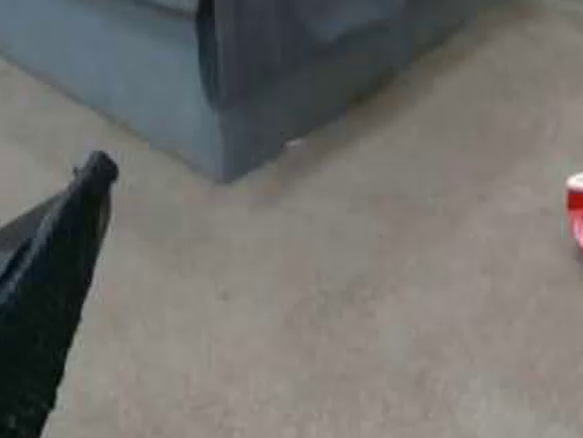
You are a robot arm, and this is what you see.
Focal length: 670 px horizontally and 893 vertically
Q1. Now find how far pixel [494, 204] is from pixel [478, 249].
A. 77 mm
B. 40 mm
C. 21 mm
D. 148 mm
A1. A.

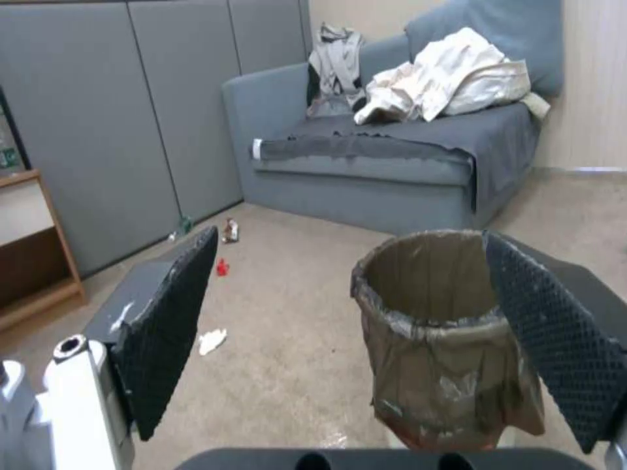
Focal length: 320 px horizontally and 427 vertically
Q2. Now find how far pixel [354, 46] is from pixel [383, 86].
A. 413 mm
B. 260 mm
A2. A.

